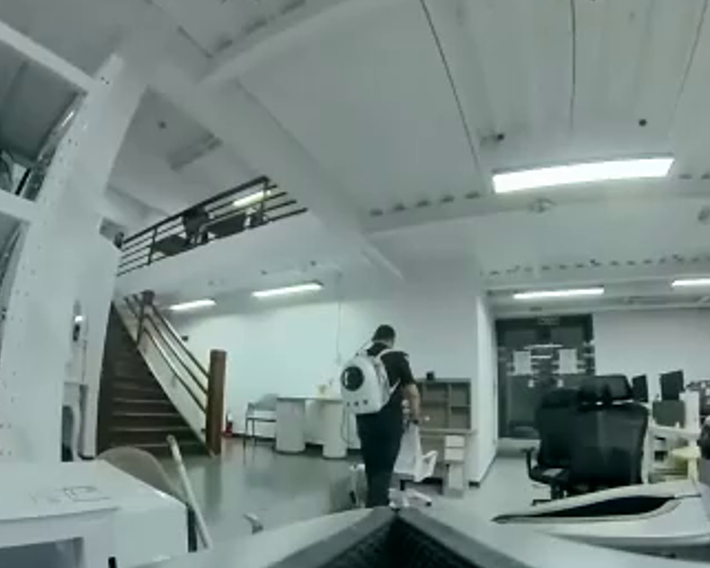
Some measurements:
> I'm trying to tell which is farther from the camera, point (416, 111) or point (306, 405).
Point (306, 405) is more distant.
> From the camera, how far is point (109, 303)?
About 2.80 metres from the camera.
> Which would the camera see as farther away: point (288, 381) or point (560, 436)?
Point (288, 381).
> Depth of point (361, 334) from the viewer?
I'd estimate 4.29 metres.
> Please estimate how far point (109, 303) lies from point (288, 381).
Around 2.44 metres.
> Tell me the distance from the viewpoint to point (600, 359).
4.12 metres from the camera.
